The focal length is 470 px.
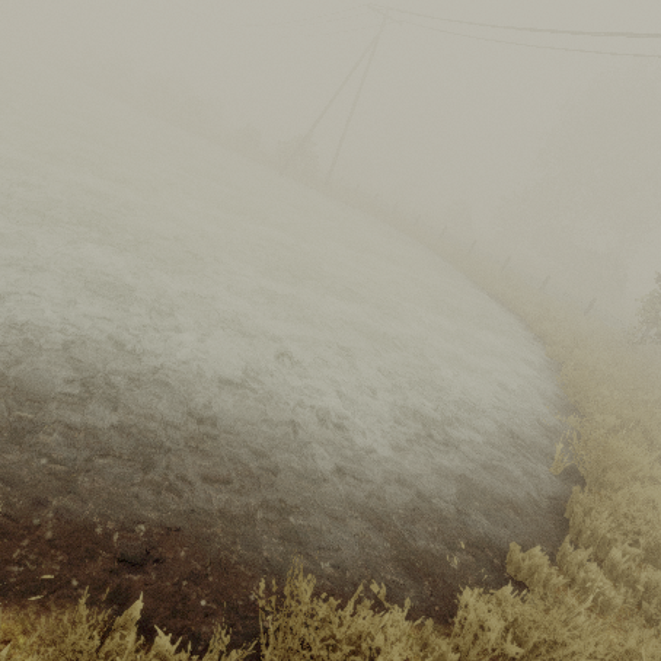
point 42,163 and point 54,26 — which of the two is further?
point 54,26

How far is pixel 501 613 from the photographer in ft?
12.2

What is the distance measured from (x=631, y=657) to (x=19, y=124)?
1899 cm

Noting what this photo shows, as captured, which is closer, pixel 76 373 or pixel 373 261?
pixel 76 373

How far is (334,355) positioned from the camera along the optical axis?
7788 millimetres

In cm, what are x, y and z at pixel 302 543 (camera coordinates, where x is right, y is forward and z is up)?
(-24, 390, -168)

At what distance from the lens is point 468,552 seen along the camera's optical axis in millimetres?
4680

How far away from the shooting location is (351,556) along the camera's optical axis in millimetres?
4017

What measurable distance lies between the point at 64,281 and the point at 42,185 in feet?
16.5

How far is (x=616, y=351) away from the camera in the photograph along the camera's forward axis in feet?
52.8

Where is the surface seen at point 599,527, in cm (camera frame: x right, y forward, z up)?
(289, 553, -211)

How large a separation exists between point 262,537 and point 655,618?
356 cm

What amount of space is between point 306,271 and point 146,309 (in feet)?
20.0

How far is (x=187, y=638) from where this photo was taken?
2.87 m

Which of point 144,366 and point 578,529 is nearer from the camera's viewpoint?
point 144,366

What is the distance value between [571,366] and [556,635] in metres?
10.4

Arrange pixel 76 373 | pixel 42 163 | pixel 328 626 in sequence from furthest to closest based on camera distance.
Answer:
pixel 42 163
pixel 76 373
pixel 328 626

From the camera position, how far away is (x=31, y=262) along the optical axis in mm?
6270

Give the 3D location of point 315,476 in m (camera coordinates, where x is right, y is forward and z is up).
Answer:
(-0.17, 4.73, -1.41)

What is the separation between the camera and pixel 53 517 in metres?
3.12

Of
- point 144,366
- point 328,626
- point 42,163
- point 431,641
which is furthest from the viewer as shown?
point 42,163
